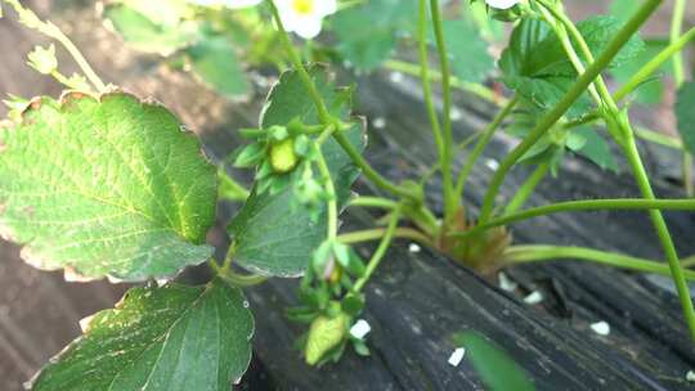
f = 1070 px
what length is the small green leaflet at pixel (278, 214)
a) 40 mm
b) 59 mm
b) 59 mm
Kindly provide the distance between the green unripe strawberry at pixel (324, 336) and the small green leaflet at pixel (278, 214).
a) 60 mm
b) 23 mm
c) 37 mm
c) 37 mm
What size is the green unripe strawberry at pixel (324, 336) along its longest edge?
17 mm
